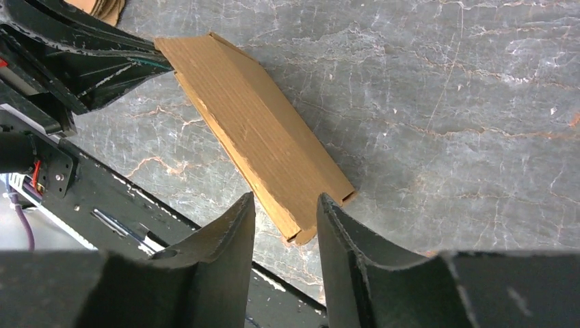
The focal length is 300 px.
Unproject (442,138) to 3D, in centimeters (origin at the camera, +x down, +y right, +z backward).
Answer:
(-2.5, 14.2, -27.1)

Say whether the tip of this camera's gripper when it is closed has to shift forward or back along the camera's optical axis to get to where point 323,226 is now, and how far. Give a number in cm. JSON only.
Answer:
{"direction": "back", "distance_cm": 3.4}

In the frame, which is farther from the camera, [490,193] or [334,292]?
[490,193]

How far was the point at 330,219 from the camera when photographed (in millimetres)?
105

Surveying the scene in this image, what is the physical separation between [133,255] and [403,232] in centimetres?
35.3

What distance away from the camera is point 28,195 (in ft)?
1.604

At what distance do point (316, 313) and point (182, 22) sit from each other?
0.378 m

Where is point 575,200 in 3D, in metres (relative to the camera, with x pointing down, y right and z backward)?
(0.029, 0.235, -0.241)

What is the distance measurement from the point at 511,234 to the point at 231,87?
0.270 m

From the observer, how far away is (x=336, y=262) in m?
0.087

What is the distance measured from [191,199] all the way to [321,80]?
21.5cm

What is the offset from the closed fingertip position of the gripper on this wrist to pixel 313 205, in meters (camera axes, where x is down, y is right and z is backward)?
(0.013, 0.020, -0.069)

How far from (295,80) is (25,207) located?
0.509 metres

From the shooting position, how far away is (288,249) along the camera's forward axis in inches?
13.03

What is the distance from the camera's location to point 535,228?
0.823 ft

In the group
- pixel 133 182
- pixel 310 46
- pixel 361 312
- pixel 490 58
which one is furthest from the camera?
pixel 133 182

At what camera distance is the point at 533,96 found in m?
0.246

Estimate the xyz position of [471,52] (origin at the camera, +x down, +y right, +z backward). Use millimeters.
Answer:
(-99, 162, -259)

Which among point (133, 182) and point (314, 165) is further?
point (133, 182)

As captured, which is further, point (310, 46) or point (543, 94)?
point (310, 46)

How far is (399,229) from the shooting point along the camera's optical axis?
0.289 m

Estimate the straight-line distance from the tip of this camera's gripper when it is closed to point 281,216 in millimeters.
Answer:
64

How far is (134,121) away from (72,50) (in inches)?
9.13

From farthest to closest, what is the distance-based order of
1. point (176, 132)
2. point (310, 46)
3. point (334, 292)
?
point (176, 132), point (310, 46), point (334, 292)

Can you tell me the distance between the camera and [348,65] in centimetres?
29.7

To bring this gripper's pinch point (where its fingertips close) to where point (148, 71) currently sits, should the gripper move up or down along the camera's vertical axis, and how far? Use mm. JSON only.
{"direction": "up", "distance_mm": 92}

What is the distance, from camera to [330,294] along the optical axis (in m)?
0.100
